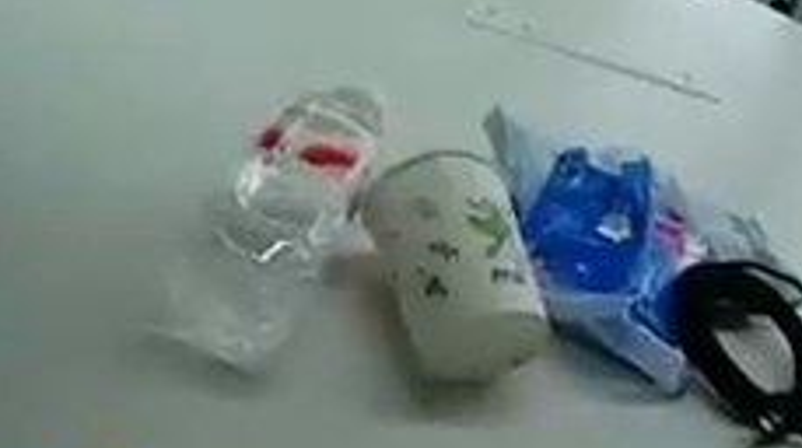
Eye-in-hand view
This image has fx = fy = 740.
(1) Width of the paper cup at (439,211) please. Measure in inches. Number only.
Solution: 2.1
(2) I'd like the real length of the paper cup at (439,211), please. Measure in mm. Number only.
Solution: 96
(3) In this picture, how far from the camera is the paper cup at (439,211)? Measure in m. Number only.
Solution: 0.297
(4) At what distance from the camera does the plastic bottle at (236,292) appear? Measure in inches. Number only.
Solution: 10.3
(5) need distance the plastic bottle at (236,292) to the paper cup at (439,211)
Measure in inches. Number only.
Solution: 3.4
